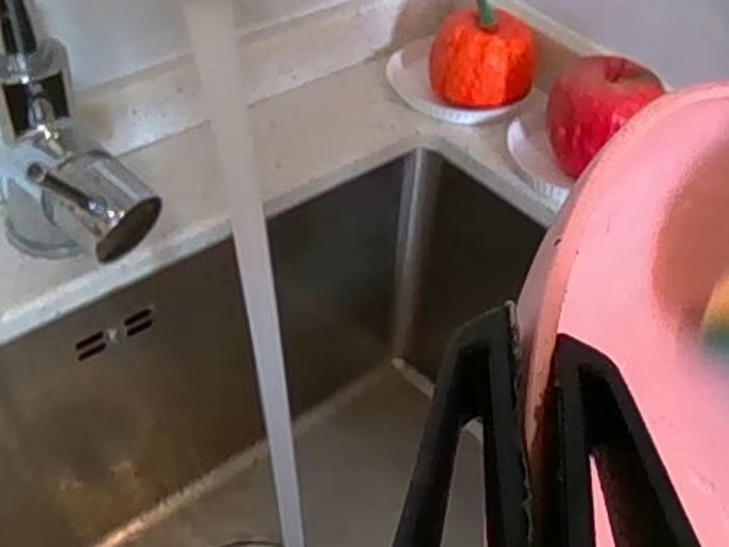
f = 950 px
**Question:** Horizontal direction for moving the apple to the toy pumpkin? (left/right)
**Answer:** left

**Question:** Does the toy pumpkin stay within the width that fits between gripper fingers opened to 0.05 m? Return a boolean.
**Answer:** false

